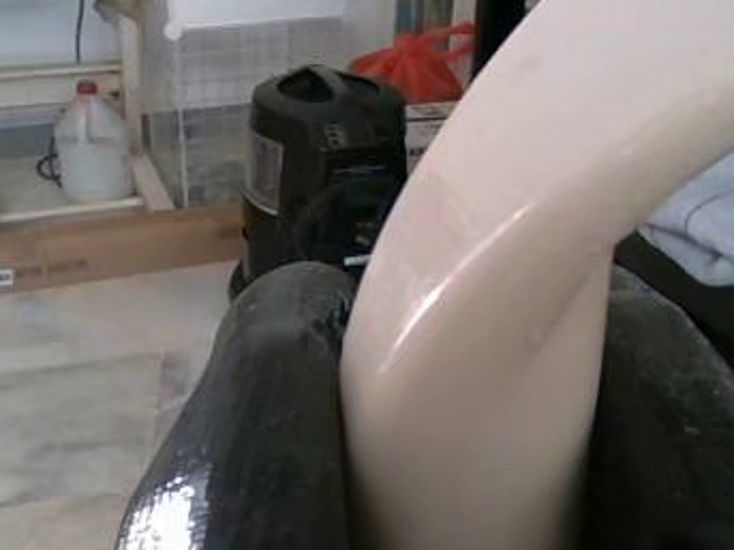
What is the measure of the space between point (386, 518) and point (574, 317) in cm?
2.2

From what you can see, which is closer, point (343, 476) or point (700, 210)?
point (343, 476)

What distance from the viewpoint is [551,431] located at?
0.062 m

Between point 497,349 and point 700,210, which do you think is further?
point 700,210

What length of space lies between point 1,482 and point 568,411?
1.175 meters

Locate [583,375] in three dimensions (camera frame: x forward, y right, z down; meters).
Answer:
(0.062, 0.015, 0.007)

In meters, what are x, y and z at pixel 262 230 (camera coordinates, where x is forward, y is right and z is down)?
(1.300, -0.156, -0.067)

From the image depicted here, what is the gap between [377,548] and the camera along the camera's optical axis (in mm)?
68

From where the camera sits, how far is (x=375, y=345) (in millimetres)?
64

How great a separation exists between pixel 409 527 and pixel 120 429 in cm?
119.9

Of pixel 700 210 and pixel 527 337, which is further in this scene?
pixel 700 210

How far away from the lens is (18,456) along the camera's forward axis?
1143mm

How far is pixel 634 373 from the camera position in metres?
0.067

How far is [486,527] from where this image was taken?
6.5 cm

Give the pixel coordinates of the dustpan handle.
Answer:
(559,238)

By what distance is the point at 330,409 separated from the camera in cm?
6.7

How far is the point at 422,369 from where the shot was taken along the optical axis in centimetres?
6.0
